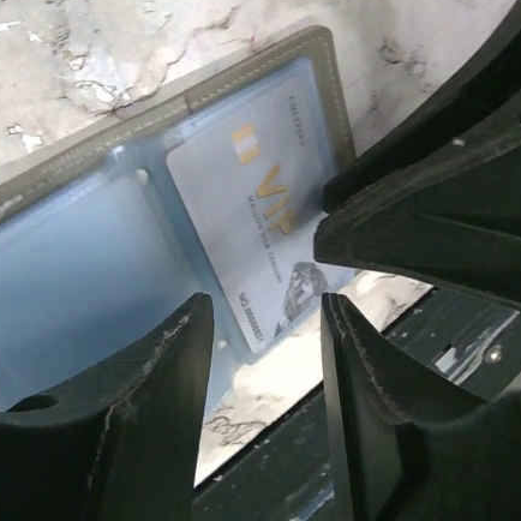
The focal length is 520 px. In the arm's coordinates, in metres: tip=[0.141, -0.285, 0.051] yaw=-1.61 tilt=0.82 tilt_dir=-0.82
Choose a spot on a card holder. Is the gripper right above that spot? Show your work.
Card holder: pixel (11, 292)
Where the gripper would land: (214, 272)
Error right in the image ≈ -0.059 m
Error up in the image ≈ 0.008 m (measured parallel to the ground, though from here the point appears below the landing spot)
Image right, in the arm's axes = (cos(yaw), sin(yaw)) = (cos(-1.61), sin(-1.61)) = (-0.039, -0.999)
Image up, in the arm's axes = (-sin(yaw), cos(yaw)) = (0.999, -0.039)
Move = error right × image right + error up × image up = -0.059 × (-0.039, -0.999) + 0.008 × (0.999, -0.039) = (0.010, 0.059) m
New position = tip + move = (0.141, -0.285) + (0.010, 0.059) = (0.151, -0.226) m
Distance to move = √(0.010² + 0.059²) = 0.060 m
Lined up (within 0.02 m)? 0.060 ≥ 0.02, so no
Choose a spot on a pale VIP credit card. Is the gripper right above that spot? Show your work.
Pale VIP credit card: pixel (252, 166)
Where the gripper would land: (214, 272)
Error right in the image ≈ 0.016 m
Error up in the image ≈ 0.034 m
Image right, in the arm's axes = (cos(yaw), sin(yaw)) = (cos(-1.61), sin(-1.61)) = (-0.039, -0.999)
Image up, in the arm's axes = (-sin(yaw), cos(yaw)) = (0.999, -0.039)
Move = error right × image right + error up × image up = 0.016 × (-0.039, -0.999) + 0.034 × (0.999, -0.039) = (0.033, -0.017) m
New position = tip + move = (0.141, -0.285) + (0.033, -0.017) = (0.174, -0.302) m
Distance to move = √(0.033² + (-0.017)²) = 0.037 m
Lined up (within 0.02 m)? 0.037 ≥ 0.02, so no
